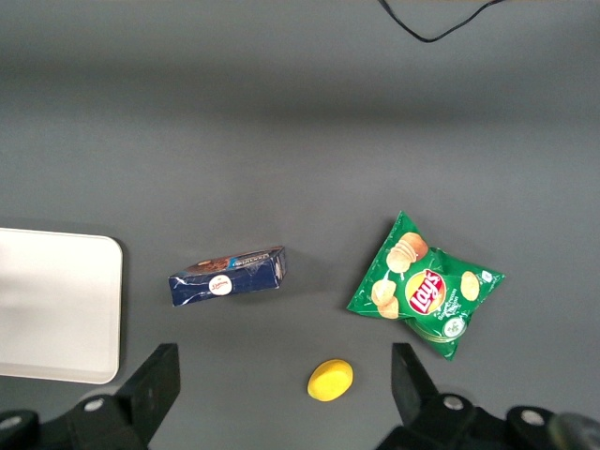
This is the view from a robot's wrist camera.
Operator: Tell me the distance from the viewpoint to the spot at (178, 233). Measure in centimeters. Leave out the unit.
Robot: 59.6
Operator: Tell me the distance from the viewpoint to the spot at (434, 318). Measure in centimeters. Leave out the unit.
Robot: 55.9
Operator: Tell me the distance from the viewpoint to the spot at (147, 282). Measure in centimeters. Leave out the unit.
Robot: 60.7
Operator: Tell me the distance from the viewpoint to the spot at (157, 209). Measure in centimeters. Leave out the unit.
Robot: 59.1
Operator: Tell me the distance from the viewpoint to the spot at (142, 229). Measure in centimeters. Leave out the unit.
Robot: 59.5
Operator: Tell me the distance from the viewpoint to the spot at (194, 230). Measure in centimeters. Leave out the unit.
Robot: 59.5
